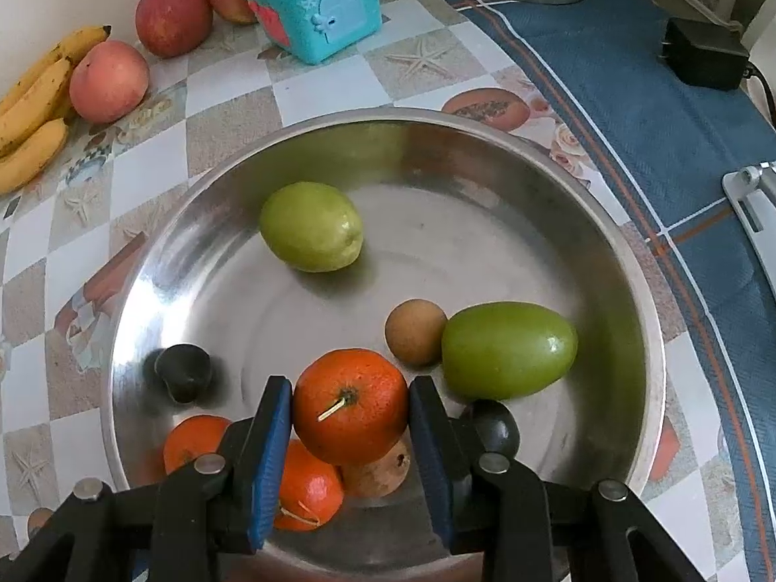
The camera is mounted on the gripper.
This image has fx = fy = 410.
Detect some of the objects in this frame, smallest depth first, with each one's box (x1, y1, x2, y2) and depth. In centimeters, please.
- green mango: [442, 301, 578, 400]; 12.8 cm
- brown longan: [339, 440, 411, 499]; 13.1 cm
- brown longan: [384, 299, 447, 369]; 14.9 cm
- green mango: [259, 181, 363, 272]; 16.3 cm
- red peach: [69, 40, 149, 124]; 24.8 cm

